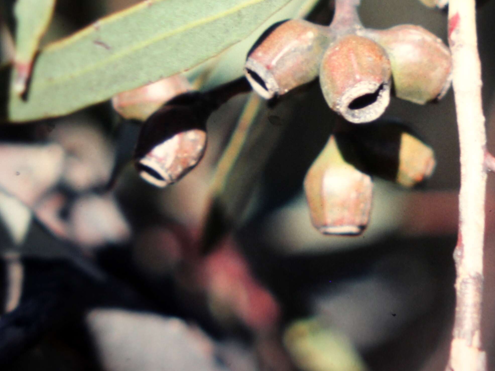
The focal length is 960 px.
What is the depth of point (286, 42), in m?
0.098
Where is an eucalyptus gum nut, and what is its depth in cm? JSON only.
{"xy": [338, 193], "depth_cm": 10.6}
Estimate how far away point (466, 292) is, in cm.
8.6
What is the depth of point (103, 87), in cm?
10.1
